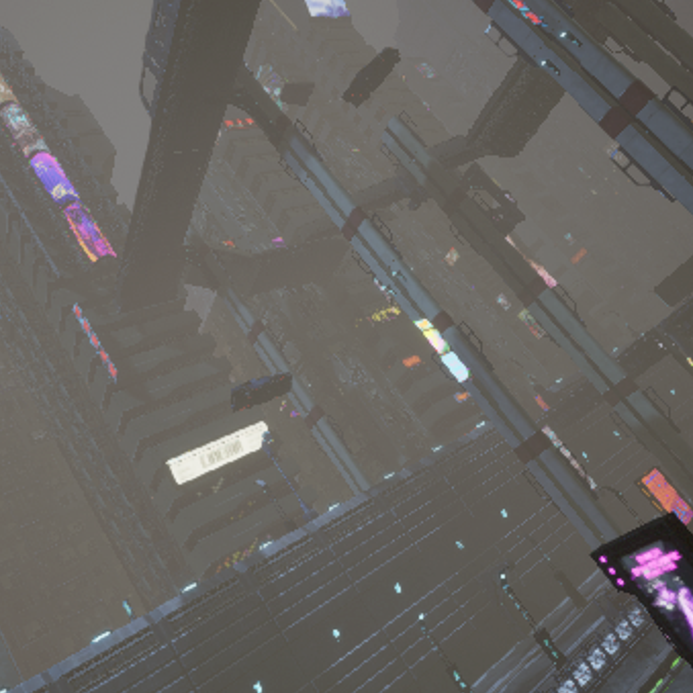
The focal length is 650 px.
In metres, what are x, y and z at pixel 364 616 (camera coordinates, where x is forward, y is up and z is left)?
(40.42, -17.20, -1.05)

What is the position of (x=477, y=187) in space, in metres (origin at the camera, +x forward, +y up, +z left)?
(56.73, 12.93, -10.53)

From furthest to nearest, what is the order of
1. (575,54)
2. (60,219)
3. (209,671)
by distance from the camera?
(60,219), (209,671), (575,54)

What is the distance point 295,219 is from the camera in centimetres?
7651

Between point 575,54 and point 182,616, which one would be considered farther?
point 182,616

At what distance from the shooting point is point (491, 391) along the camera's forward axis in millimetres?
39249

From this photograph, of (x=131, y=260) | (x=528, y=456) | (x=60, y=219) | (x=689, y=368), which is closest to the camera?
(x=528, y=456)

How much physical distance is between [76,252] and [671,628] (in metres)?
56.9

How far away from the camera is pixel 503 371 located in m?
78.1

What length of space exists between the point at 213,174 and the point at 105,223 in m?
18.3

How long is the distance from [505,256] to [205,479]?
29629 mm

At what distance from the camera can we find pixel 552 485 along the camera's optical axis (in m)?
37.8

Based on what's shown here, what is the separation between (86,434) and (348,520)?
26.1m

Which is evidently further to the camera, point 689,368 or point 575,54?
point 689,368

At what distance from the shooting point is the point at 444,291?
8166 centimetres

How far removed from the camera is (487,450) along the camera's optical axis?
5370 centimetres

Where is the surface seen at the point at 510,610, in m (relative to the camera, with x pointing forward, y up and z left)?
(45.48, -18.55, -11.24)

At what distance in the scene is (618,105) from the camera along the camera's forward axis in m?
31.2

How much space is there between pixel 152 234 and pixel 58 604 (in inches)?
1642

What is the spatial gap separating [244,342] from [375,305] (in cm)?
1687

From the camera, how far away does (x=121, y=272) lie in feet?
185

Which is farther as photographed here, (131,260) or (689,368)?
(131,260)

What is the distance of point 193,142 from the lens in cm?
4867
